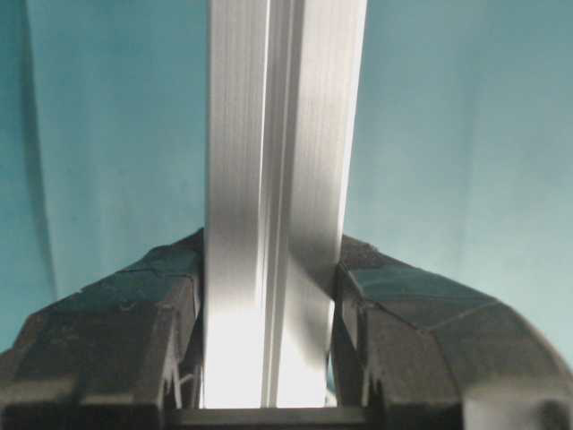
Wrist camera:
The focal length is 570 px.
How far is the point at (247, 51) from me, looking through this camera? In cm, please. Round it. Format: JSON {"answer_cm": 11}
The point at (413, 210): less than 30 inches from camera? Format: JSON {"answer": true}
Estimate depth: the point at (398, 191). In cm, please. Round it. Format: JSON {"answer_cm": 47}
